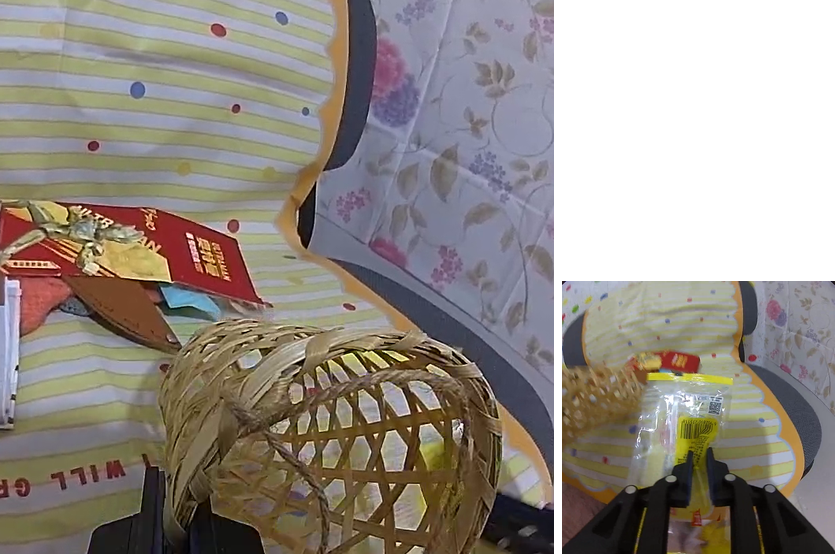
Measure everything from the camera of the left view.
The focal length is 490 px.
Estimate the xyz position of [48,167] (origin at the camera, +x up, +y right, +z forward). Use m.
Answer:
(0.092, -0.174, 0.348)

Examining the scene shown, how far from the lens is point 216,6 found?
1.285 feet

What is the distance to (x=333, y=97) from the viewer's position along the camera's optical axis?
19.34 inches

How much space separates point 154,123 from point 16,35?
0.141 m

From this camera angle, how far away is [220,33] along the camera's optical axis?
1.306ft

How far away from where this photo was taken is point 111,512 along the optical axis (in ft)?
0.560

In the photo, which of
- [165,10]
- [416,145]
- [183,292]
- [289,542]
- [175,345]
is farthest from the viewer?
[416,145]

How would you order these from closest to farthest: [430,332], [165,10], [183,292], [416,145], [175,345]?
[175,345] < [183,292] < [165,10] < [430,332] < [416,145]

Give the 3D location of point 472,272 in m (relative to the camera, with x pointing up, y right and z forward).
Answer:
(0.016, 0.283, 0.661)

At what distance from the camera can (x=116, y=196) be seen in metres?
0.406

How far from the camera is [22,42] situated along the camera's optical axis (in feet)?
0.953

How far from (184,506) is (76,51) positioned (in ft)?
1.136

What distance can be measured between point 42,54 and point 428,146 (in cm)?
54.2

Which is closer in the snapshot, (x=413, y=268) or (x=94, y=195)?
(x=94, y=195)

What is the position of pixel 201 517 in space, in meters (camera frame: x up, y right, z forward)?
(-0.050, -0.015, 0.092)

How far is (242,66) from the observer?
0.421 metres

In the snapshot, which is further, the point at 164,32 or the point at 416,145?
the point at 416,145

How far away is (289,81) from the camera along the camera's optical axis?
454 millimetres

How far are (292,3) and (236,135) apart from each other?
0.158m

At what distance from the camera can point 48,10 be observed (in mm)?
296

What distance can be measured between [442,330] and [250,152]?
0.246 m

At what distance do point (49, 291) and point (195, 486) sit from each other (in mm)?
220
